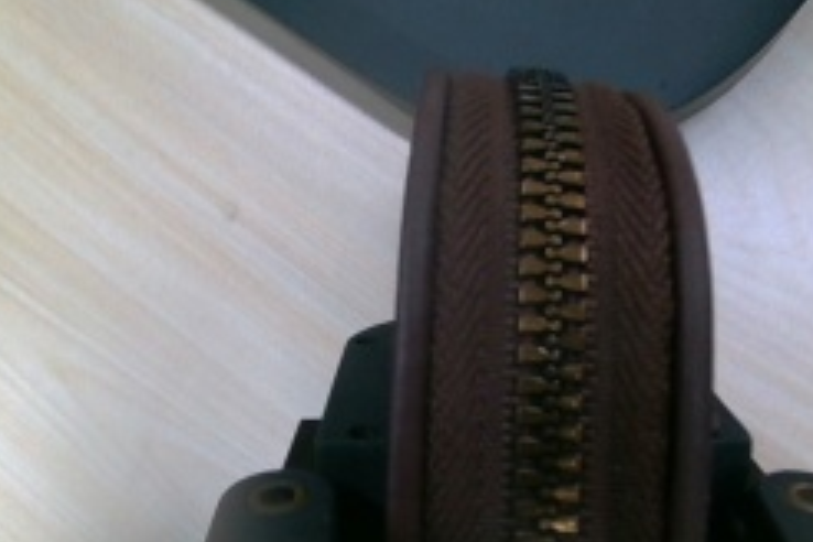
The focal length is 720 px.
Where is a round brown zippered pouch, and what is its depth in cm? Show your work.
Location: (553, 312)
Edge pixels: (393, 400), (707, 406)
Apparent span = √((707 − 393)² + (406 − 400)²) = 314 px
Real span ≈ 2.9 cm
Depth = focal length × real span ÷ apparent span = 720 × 2.9 ÷ 314 = 6.6 cm
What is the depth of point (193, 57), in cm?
22.6
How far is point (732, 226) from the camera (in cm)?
19.9
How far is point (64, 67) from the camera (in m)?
0.235
